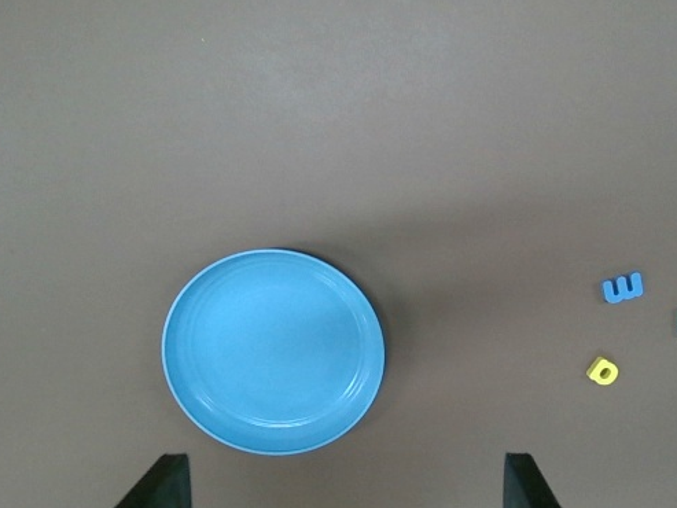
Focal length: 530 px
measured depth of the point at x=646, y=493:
527 mm.
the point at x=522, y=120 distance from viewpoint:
454 mm.
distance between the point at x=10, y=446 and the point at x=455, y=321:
445 mm.
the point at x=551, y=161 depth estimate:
460 mm.
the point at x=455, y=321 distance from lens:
494 mm.
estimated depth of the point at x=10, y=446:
534 mm.
